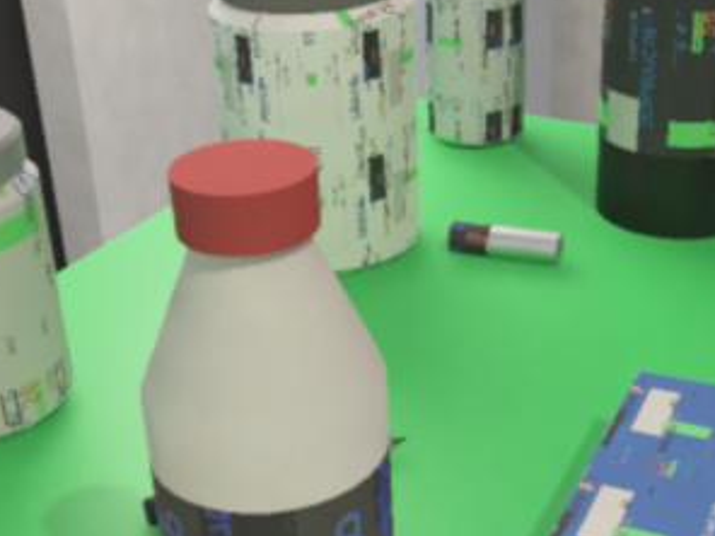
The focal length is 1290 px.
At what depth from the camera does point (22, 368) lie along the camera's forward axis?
1.492 feet

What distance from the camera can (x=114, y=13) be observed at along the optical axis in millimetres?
1833

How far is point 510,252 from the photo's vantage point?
22.45 inches

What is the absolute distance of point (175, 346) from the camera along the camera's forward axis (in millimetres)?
262

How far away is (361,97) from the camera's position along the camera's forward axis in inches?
20.96

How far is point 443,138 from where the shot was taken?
2.299ft

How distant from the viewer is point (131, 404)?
0.484 meters

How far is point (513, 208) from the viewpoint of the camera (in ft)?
2.057
